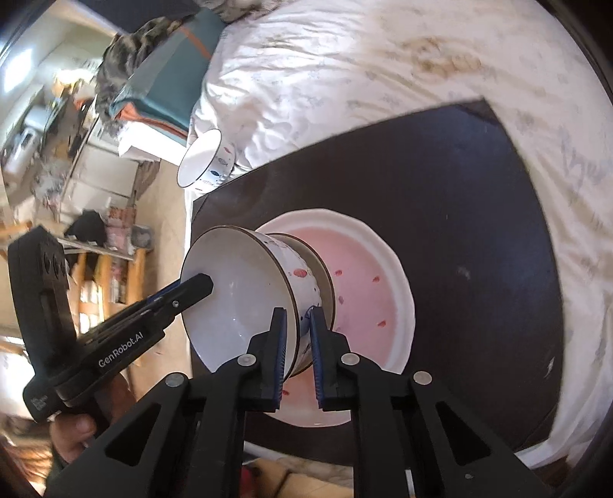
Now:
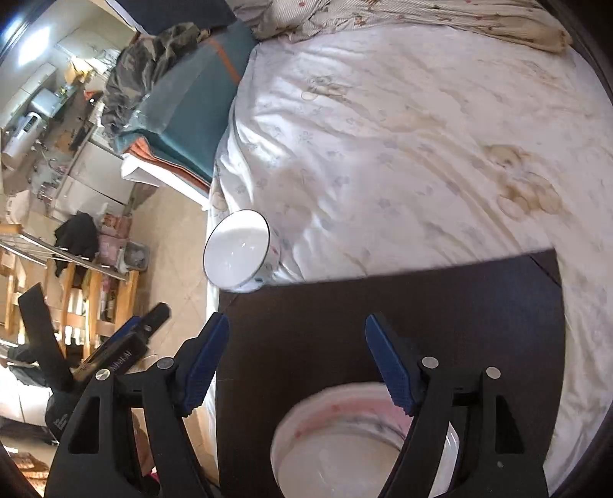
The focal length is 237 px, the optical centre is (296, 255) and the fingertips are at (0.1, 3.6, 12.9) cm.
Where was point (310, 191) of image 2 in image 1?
[258, 110]
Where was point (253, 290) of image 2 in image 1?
[216, 187]
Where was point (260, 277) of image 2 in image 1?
[216, 170]
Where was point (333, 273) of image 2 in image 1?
[273, 156]
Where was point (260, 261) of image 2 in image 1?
[213, 155]
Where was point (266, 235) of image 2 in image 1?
[219, 139]
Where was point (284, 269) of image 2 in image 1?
[238, 167]
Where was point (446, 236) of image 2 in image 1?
[363, 106]
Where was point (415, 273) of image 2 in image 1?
[337, 136]
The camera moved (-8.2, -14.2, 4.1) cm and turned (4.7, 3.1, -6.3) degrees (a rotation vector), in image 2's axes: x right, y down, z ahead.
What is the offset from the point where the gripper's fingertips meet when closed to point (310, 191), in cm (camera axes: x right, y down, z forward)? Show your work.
Match in image 1: (258, 110)
Lens distortion: too large to triangulate
Depth ≈ 33.9 cm
Right of the camera ≈ 2.1 cm
Down from the camera ≈ -9.3 cm
Offset = (right, down, depth) − fingertips = (2.1, -9.3, 33.9) − (0.1, 3.6, 12.9) = (2.0, -12.9, 21.0) cm
If I closed now, would that point be between the fingertips? no
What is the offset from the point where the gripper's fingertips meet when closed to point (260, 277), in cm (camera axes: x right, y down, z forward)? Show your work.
Match in image 1: (216, 170)
Lens distortion: too large to triangulate
Depth ≈ 29.1 cm
Right of the camera = (x − centre x) × depth ÷ focal length = (260 − 296) × 29.1 ÷ 237 = -4.4 cm
Down from the camera = (y − centre y) × depth ÷ focal length = (277 − 255) × 29.1 ÷ 237 = 2.7 cm
Offset = (right, down, depth) − fingertips = (-4.4, 2.7, 29.1) − (0.1, 3.6, 12.9) = (-4.5, -0.9, 16.2) cm
If I closed now, would that point be between the fingertips? no
